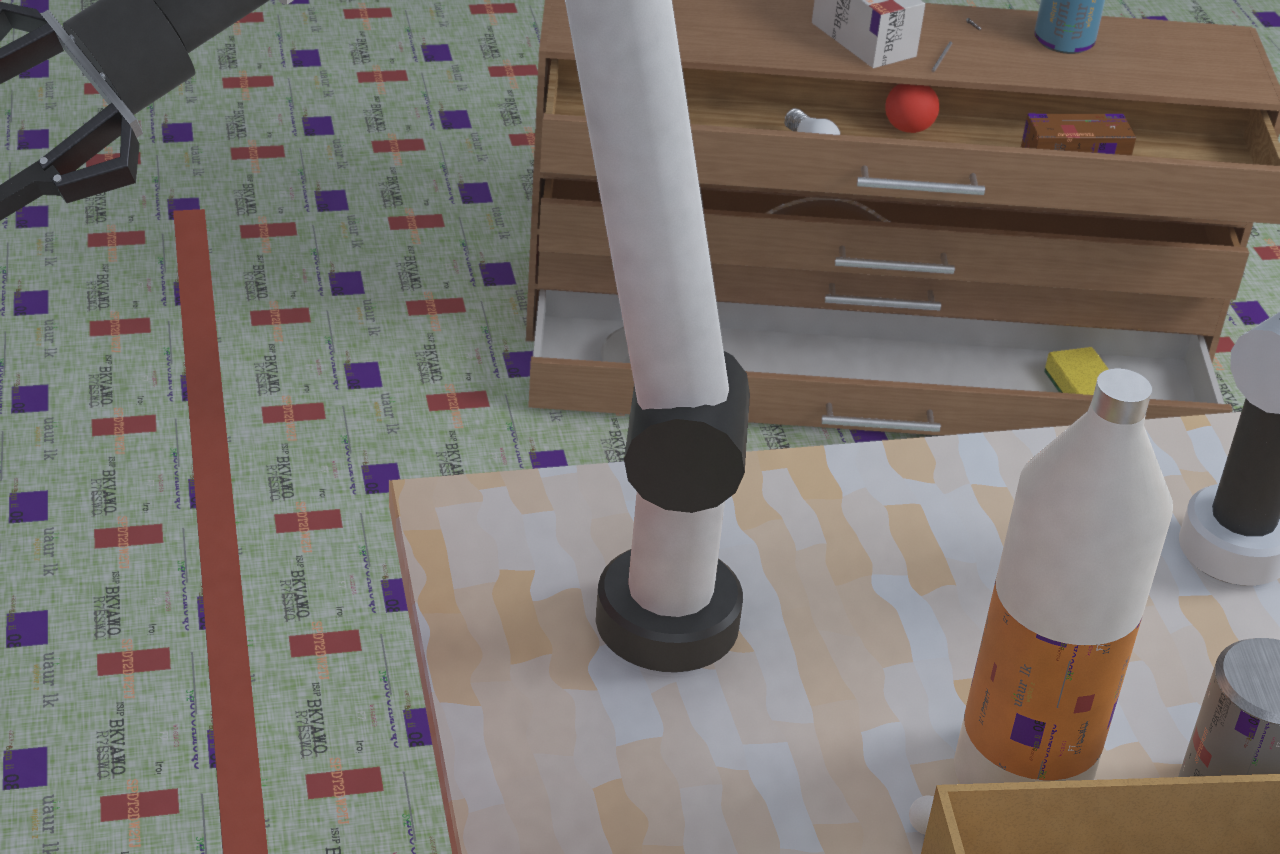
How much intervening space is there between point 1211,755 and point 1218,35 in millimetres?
1622

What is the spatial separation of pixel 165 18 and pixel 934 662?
64.7 centimetres

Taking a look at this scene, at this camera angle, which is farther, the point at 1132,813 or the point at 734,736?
the point at 734,736

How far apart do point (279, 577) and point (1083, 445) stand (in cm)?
143.5

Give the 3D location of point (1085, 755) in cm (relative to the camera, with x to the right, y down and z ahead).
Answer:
(27.1, 20.0, 131.6)

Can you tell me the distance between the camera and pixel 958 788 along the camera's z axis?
1262mm

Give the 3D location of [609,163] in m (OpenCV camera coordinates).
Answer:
(-0.017, -0.148, 1.213)

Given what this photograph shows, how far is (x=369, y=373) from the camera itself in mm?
2772

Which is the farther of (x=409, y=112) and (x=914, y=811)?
(x=409, y=112)

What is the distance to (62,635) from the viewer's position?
7.766ft

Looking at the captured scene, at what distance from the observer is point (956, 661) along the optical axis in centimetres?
145.3

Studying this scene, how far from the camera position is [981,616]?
149.0 cm

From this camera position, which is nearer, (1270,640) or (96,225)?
(1270,640)

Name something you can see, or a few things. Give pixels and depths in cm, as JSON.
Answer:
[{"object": "bottle", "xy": [1068, 596], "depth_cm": 122.8}]

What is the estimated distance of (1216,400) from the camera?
274.0 cm

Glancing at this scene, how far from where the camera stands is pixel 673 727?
1387 millimetres

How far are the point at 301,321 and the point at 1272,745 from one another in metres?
1.794

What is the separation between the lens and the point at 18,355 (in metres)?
2.750
